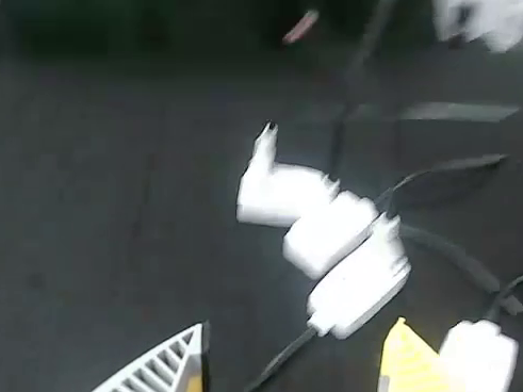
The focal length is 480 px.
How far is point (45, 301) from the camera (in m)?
0.27
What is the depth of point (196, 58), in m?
0.41
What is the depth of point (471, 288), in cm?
27.0
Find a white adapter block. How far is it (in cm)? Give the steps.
Location: (363, 282)
Opposite edges: (342, 261), (386, 302)
Span in pixels = sqrt((386 - 342)^2 + (302 - 261)^2) = 60 px
Physical span: about 3.3 cm
Depth = focal length * physical span / span in pixels = 480 * 3.3 / 60 = 26.4 cm
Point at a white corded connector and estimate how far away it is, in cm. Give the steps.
Location: (278, 192)
Opposite edges: (243, 222), (296, 166)
Span in pixels = sqrt((296 - 243)^2 + (222 - 166)^2) = 77 px
Physical span: about 4.8 cm
Depth = focal length * physical span / span in pixels = 480 * 4.8 / 77 = 29.9 cm
